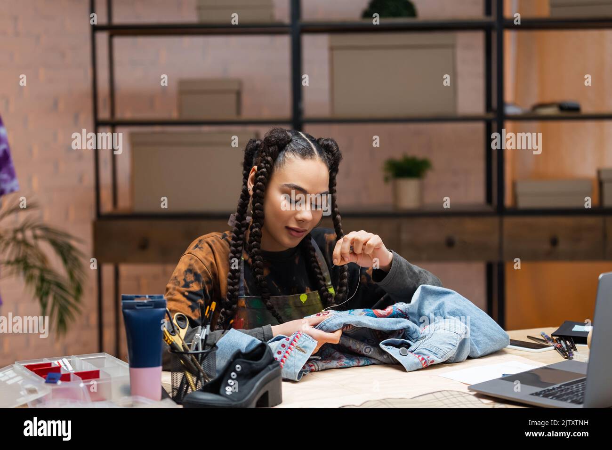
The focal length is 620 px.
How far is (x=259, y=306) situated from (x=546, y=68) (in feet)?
9.37

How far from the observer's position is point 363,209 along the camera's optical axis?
3199 millimetres

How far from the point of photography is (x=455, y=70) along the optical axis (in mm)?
3260

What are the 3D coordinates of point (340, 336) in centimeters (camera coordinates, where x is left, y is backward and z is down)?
(-7, -123, 22)

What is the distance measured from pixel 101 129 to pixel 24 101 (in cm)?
47

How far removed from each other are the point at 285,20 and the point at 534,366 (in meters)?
2.85

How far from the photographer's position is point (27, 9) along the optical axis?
11.3ft

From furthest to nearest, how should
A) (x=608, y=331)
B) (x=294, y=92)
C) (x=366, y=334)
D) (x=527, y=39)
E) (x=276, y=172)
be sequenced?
(x=527, y=39) → (x=294, y=92) → (x=276, y=172) → (x=366, y=334) → (x=608, y=331)

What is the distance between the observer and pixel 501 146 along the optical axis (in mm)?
3113

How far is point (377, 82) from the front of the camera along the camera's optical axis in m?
3.13

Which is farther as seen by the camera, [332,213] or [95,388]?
[332,213]

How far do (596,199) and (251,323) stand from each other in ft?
8.05

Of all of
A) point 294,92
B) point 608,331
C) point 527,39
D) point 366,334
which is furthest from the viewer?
point 527,39

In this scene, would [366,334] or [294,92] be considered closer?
[366,334]

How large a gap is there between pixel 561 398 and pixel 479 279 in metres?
2.90

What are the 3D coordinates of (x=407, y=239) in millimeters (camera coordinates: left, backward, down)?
(-509, -3086, 72)

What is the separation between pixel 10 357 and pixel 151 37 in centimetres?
200

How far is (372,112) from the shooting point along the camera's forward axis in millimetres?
3146

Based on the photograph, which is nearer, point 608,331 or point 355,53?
point 608,331

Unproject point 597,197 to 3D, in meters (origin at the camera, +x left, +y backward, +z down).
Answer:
(-1.56, -3.31, -0.15)

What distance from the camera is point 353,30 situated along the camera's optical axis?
3.16 metres

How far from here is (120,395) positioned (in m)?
1.00

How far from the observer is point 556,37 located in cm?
362
